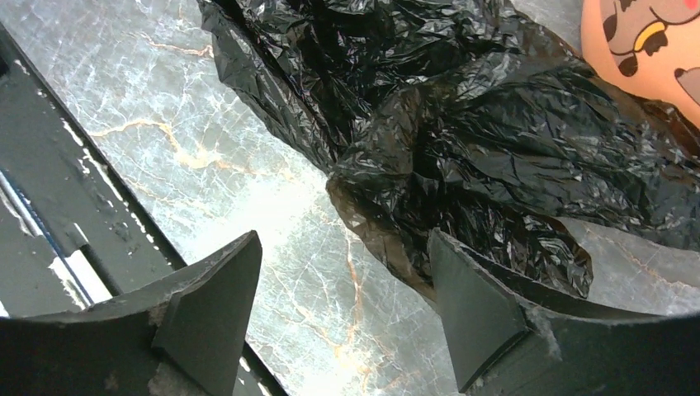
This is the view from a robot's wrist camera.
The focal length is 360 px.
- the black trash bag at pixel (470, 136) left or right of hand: right
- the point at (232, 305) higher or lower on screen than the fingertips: lower
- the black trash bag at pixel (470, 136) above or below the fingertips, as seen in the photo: above
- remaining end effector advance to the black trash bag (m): 0.04
